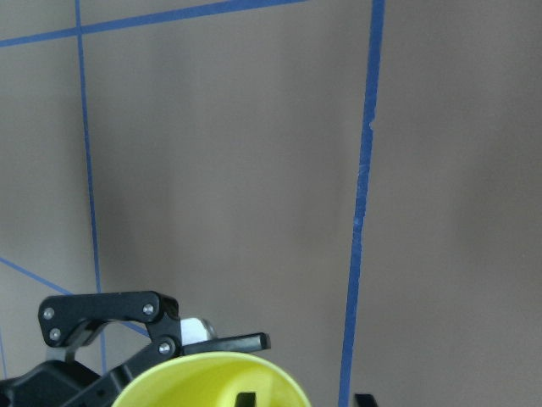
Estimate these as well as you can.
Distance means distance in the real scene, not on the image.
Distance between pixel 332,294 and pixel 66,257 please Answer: 47.5 centimeters.
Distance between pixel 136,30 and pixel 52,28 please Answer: 18.4 centimeters.
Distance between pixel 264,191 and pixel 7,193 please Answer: 58.3 centimeters.
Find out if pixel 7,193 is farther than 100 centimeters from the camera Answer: Nope.
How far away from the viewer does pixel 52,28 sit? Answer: 54.1 centimeters.
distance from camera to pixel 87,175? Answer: 55.6 centimeters.
